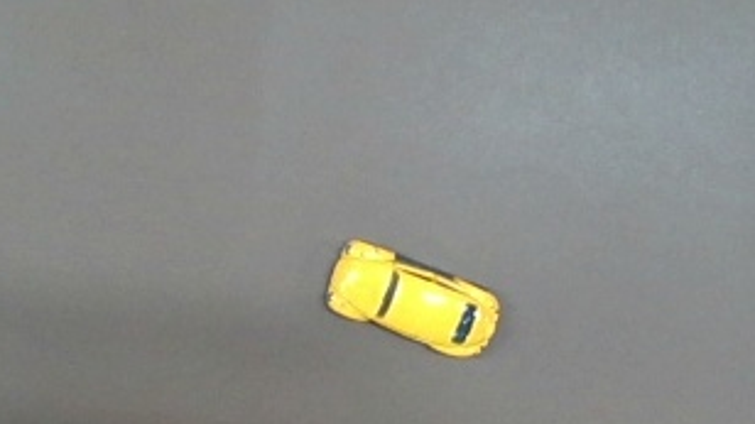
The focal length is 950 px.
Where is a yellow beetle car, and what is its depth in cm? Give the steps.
Pixel: (420, 302)
Opposite edges: (335, 271), (493, 330)
Size in the image = sqrt((493 - 335)**2 + (330 - 271)**2) = 169 px
Physical size ~ 10.3 cm
Distance from the camera = focal length * physical size / size in the image = 950 * 10.3 / 169 = 57.9 cm
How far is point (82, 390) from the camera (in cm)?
62.7
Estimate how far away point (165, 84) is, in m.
0.59
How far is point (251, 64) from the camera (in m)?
0.59
